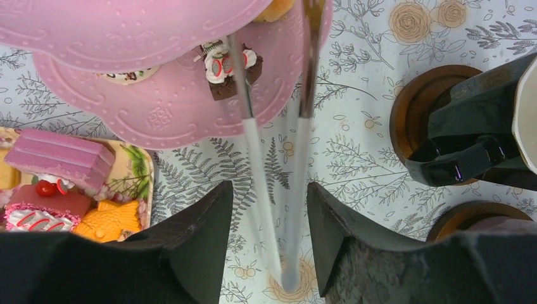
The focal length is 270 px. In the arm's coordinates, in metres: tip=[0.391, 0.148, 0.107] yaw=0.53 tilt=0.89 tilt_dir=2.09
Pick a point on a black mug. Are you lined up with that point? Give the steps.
Black mug: pixel (465, 116)
Spot straight below the gripper: (270, 177)
Gap right in the image: about 0.124 m
Gap up in the image: about 0.042 m
Image right, in the arm's axes = (cos(yaw), sin(yaw)) = (cos(0.53), sin(0.53)) = (0.863, 0.506)
Image up, in the arm's axes = (-sin(yaw), cos(yaw)) = (-0.506, 0.863)
Move = gap right * image right + gap up * image up = 0.124 * (0.863, 0.506) + 0.042 * (-0.506, 0.863) = (0.086, 0.099) m
Target = tip + move = (0.391, 0.148) + (0.086, 0.099) = (0.477, 0.247) m
Distance to move = sqrt(0.086^2 + 0.099^2) = 0.131 m
Lined up (within 0.02 m)? 0.131 >= 0.02, so no
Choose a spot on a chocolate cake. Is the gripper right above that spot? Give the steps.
Chocolate cake: pixel (222, 90)
Spot straight below the gripper: (270, 177)
Gap right in the image: about -0.038 m
Gap up in the image: about 0.072 m
Image right, in the arm's axes = (cos(yaw), sin(yaw)) = (cos(0.53), sin(0.53)) = (0.863, 0.506)
Image up, in the arm's axes = (-sin(yaw), cos(yaw)) = (-0.506, 0.863)
Move = gap right * image right + gap up * image up = -0.038 * (0.863, 0.506) + 0.072 * (-0.506, 0.863) = (-0.069, 0.043) m
Target = tip + move = (0.391, 0.148) + (-0.069, 0.043) = (0.322, 0.191) m
Distance to move = sqrt((-0.069)^2 + 0.043^2) = 0.081 m
Lined up (within 0.02 m)? 0.081 >= 0.02, so no
